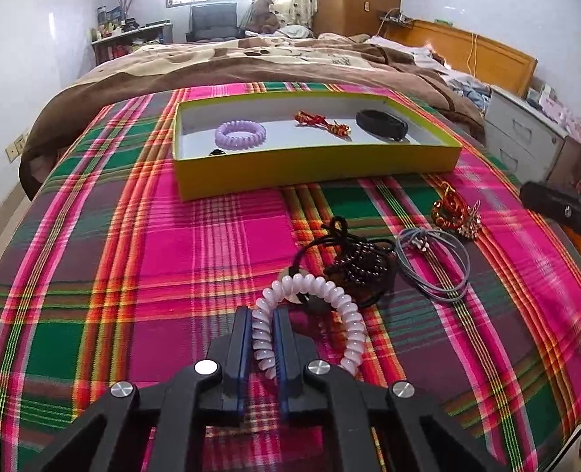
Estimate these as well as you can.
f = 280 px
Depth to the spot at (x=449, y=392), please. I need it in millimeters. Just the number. 103
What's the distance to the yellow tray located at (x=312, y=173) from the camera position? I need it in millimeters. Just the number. 206
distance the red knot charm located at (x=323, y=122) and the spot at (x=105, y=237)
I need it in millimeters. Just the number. 249
